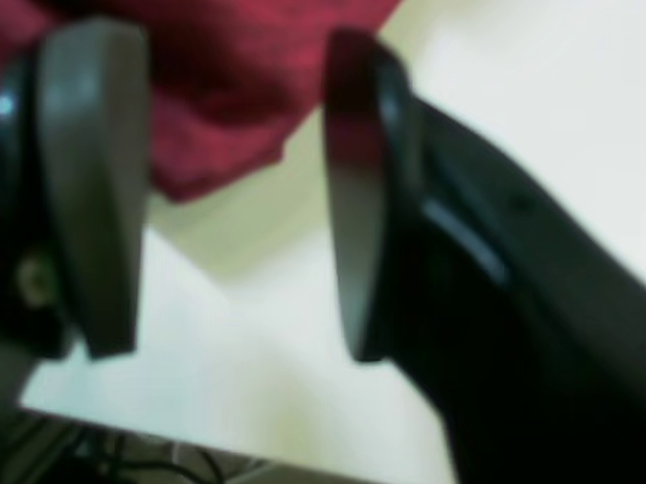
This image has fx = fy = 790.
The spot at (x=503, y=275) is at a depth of 0.08 m.
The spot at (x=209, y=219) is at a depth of 0.16 m.
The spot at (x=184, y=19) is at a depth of 0.14 m.
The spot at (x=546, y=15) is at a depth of 0.16 m.
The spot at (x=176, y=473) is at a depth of 0.86 m.
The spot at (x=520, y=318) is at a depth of 0.07 m.
